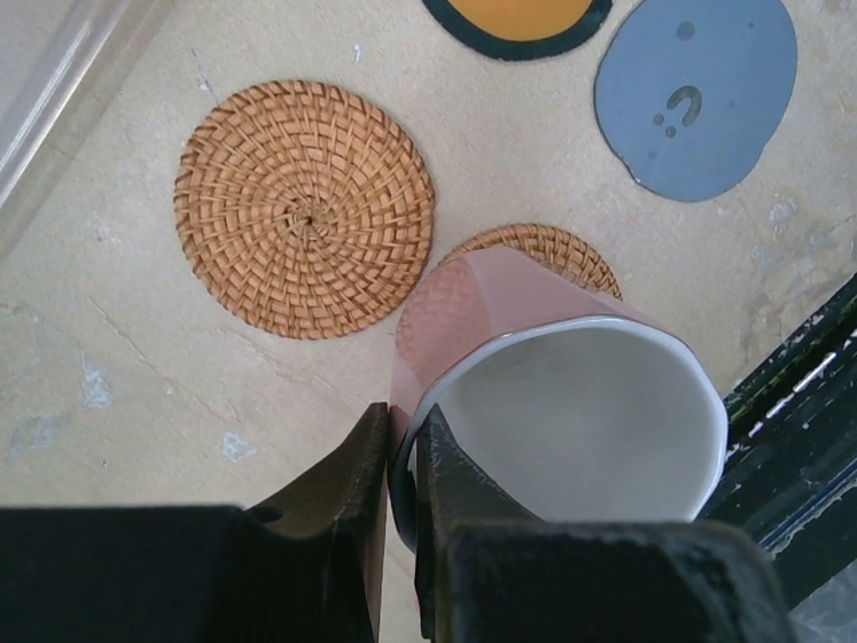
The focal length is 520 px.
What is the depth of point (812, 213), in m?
0.235
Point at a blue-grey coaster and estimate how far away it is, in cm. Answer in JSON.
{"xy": [694, 83], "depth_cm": 21.4}
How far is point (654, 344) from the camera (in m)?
0.126
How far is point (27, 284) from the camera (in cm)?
22.5
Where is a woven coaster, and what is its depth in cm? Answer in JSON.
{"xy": [304, 200], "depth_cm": 21.6}
